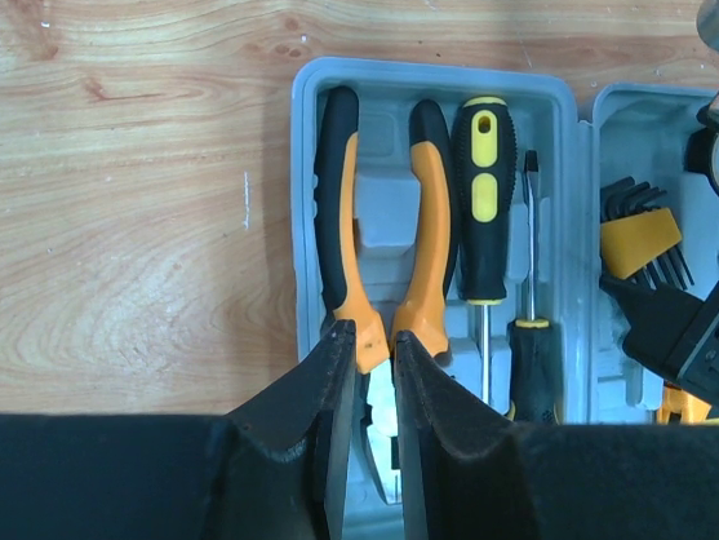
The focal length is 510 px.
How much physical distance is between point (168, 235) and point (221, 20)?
0.281 feet

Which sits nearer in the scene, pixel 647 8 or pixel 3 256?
pixel 3 256

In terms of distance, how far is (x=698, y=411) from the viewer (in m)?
0.231

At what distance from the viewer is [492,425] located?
77 mm

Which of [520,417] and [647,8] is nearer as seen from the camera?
[520,417]

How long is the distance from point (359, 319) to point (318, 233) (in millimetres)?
36

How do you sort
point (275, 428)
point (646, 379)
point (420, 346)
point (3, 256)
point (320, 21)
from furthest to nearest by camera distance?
point (646, 379) > point (320, 21) > point (3, 256) > point (420, 346) > point (275, 428)

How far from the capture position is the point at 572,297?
214mm

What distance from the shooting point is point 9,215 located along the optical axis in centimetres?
18.2

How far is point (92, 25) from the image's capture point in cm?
18.5

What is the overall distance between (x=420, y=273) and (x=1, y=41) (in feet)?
0.560

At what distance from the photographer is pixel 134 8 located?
18.8 centimetres

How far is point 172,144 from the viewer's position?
19.4 centimetres

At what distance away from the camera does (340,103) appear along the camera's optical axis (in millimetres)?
189

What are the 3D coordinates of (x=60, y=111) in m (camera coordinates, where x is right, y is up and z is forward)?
(-0.108, 0.057, 0.184)

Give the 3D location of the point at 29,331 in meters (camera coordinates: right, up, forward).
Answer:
(-0.120, -0.022, 0.185)

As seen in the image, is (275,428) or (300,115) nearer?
(275,428)

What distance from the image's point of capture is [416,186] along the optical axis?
0.198m

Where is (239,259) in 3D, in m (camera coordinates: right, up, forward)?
(-0.048, 0.004, 0.202)

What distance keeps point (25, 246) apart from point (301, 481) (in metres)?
0.173

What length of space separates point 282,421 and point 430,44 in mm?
189

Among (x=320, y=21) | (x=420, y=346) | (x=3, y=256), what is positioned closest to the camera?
(x=420, y=346)
